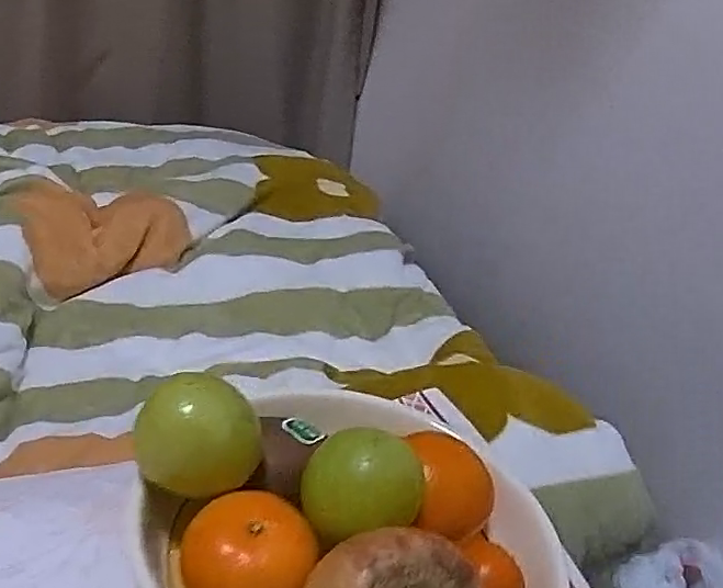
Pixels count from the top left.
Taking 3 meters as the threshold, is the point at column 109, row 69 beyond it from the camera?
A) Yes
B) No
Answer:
B
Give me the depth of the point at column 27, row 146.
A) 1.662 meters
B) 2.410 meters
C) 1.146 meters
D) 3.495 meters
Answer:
C
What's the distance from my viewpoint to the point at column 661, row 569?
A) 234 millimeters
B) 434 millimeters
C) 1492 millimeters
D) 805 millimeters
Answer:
D
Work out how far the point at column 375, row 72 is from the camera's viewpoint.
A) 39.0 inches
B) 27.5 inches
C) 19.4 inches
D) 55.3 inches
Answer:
D
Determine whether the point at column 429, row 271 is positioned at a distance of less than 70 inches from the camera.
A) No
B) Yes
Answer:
B
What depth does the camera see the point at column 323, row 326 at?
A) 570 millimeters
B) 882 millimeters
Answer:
B
